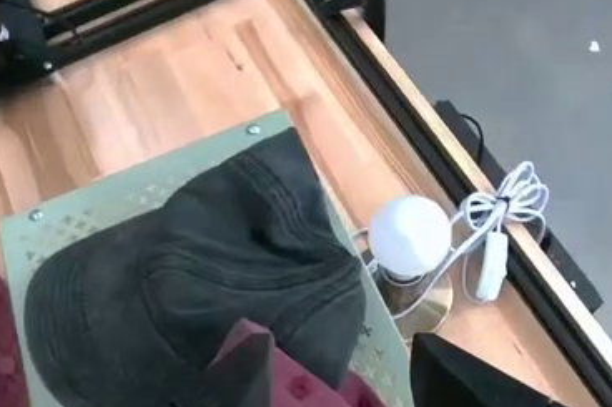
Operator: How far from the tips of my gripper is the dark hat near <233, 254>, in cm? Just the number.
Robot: 21.4
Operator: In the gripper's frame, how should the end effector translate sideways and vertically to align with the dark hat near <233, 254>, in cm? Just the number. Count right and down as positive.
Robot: (-4.9, 5.2)
